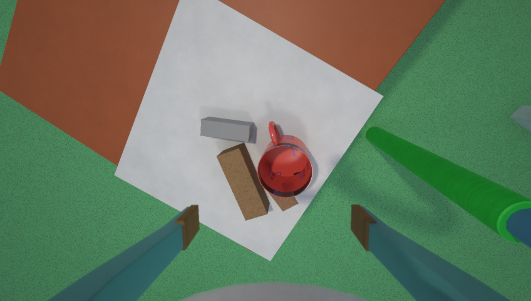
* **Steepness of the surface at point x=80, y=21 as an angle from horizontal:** 0 degrees
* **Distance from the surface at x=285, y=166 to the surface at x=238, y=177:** 10.3 cm
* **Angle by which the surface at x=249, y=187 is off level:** 0 degrees
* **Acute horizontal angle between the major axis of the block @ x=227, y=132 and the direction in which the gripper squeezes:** 8 degrees
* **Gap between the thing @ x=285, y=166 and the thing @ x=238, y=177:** 2.6 cm
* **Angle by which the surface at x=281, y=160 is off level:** 0 degrees
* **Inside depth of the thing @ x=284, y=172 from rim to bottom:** 9.5 cm
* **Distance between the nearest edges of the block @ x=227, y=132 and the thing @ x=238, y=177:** 1.3 cm
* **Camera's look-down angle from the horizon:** 74 degrees
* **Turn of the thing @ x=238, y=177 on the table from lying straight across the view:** 68 degrees
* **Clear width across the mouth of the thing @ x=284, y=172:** 9.2 cm
